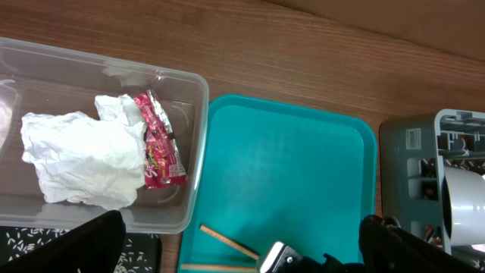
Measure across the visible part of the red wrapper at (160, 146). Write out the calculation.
Actual size ≈ 13.3 cm
Edges: (153, 92), (166, 186)
Size in pixels = √((166 - 153)² + (186 - 92)²) = 95 px
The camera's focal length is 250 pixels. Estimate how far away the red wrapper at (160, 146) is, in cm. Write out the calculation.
Depth = focal length × actual size / size in pixels = 250 × 13.3 / 95 = 35.0 cm
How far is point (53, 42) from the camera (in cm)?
36.1
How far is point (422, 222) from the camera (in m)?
0.362
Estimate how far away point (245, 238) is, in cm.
37.5
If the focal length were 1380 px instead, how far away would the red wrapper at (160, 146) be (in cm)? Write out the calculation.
Depth = focal length × actual size / size in pixels = 1380 × 13.3 / 95 = 193.2 cm
